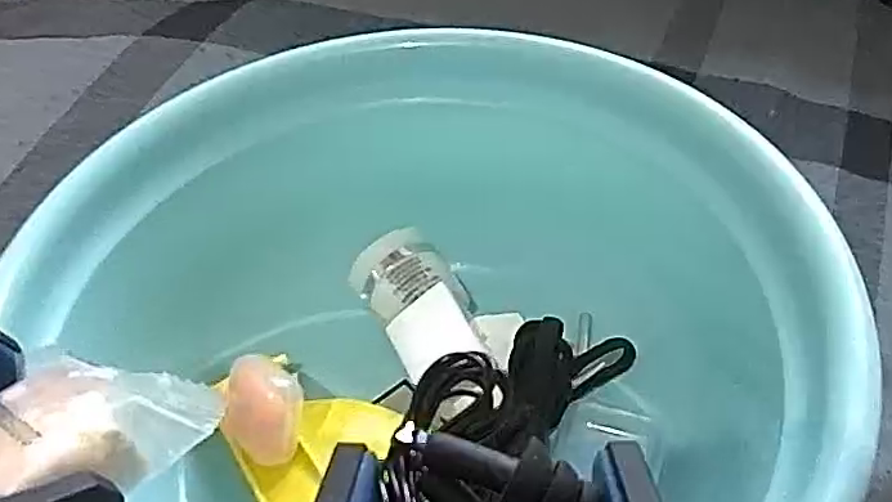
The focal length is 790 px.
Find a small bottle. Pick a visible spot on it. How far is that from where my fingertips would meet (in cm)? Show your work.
Where the fingertips would meet: at (495, 480), depth ≈ 12.9 cm
Small bottle: at (406, 278), depth ≈ 29.9 cm
Ahead = object depth − fingertip depth = 29.9 − 12.9 = 17.0 cm
Right of the fingertips ≈ -3.2 cm
Down from the fingertips ≈ -3.0 cm
Straight-line distance = √(ahead² + right² + down²) = √(17.0² + (-3.2)² + (-3.0)²) = 17.6 cm
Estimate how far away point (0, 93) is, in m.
0.463
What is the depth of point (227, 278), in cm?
30.6
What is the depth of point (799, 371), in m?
0.207
